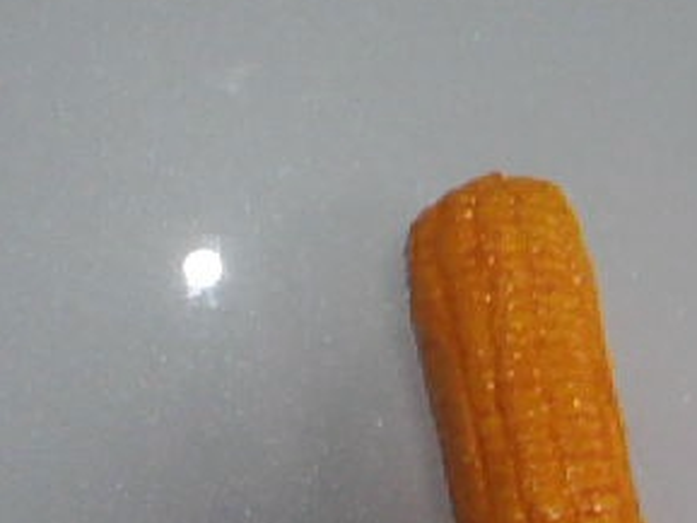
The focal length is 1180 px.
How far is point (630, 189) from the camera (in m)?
0.325
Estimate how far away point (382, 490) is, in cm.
29.4
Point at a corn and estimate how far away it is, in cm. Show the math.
Location: (505, 297)
Opposite edges: (450, 486), (625, 452)
Size in pixels = √((625 − 450)² + (486 − 452)²) = 178 px
Real size ≈ 3.9 cm
Depth = focal length × real size / size in pixels = 1180 × 3.9 / 178 = 25.9 cm
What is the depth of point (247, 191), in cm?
32.8
